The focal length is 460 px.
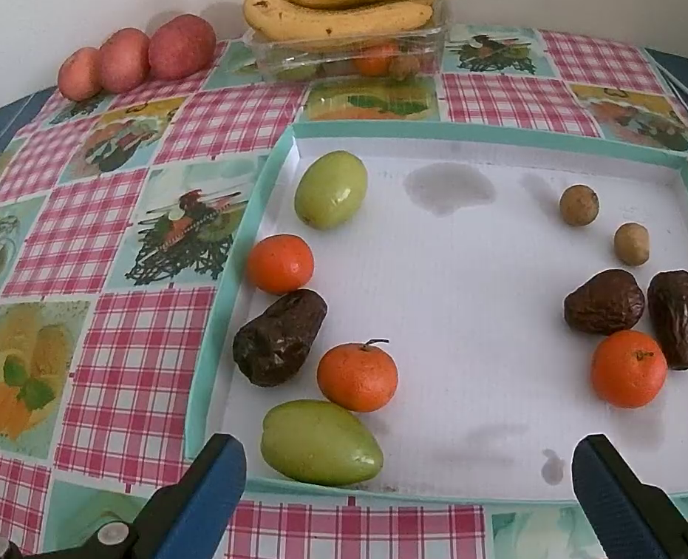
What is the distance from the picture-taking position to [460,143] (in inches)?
11.87

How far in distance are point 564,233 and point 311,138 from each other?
7.37 inches

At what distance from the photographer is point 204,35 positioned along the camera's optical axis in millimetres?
449

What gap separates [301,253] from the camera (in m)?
0.246

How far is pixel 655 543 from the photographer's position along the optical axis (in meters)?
0.054

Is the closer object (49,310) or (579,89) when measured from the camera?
(49,310)

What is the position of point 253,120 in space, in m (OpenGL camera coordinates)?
(-0.081, 0.138, -0.375)

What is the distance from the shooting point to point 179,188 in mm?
344

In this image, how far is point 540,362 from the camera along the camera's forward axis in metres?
0.219

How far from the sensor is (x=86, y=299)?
0.295 metres

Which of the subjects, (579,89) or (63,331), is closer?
(63,331)

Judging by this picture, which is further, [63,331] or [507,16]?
[507,16]

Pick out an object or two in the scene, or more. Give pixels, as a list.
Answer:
- clear plastic box (350,56)

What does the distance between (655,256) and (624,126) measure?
14.7 centimetres

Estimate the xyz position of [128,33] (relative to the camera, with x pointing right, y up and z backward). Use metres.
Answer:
(-0.267, 0.296, -0.446)

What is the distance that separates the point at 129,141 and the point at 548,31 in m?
0.479

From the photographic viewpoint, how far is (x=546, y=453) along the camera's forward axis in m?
0.193

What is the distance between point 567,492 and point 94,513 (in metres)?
0.253
